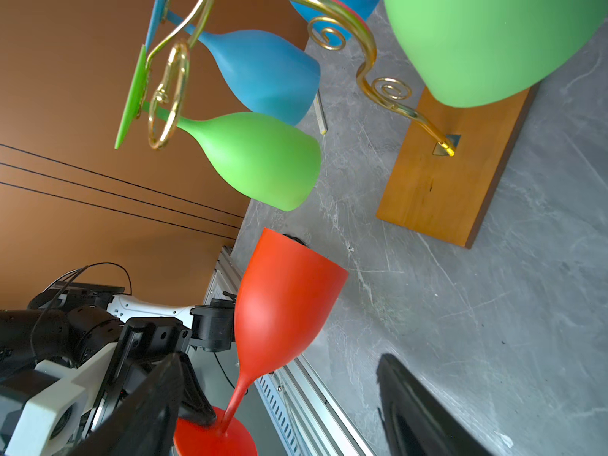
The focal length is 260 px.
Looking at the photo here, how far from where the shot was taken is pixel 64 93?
1.582 feet

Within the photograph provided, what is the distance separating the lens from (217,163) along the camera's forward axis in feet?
0.74

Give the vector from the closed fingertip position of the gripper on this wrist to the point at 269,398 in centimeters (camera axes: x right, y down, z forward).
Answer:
(-6.0, 26.0, 40.3)

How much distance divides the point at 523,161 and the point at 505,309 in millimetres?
145

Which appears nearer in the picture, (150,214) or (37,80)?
(37,80)

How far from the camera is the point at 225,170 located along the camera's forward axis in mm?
228

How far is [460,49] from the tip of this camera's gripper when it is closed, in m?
0.16

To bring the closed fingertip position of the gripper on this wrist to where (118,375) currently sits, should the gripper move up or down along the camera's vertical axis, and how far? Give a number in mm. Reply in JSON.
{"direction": "down", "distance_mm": 74}

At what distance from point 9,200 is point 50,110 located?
0.20 metres

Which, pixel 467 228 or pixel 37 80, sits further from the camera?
pixel 37 80

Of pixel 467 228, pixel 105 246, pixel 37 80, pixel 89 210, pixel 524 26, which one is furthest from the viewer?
pixel 105 246

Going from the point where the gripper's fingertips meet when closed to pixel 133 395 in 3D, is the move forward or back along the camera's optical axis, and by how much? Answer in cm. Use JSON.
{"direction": "back", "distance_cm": 2.5}

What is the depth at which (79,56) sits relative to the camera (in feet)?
1.57

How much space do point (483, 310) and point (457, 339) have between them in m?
0.04

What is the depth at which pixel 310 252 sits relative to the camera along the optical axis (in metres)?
0.19

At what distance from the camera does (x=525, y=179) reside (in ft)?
0.94

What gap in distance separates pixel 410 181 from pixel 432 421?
326mm

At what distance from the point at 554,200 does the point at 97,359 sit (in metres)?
0.44

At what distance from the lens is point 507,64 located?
0.13 meters

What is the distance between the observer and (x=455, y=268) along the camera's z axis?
12.46 inches

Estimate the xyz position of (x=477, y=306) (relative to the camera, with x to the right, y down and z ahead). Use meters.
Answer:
(0.182, 0.078, 0.294)

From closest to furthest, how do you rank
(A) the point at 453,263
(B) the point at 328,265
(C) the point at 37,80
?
(B) the point at 328,265 → (A) the point at 453,263 → (C) the point at 37,80

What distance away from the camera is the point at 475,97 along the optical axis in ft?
0.50

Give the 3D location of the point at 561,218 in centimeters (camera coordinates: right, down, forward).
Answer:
(23.6, -0.9, 26.3)

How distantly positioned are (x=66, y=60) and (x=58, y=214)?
1.026 ft

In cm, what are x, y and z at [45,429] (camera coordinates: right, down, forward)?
(-15.6, 11.4, 14.2)

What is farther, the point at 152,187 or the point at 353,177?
the point at 152,187
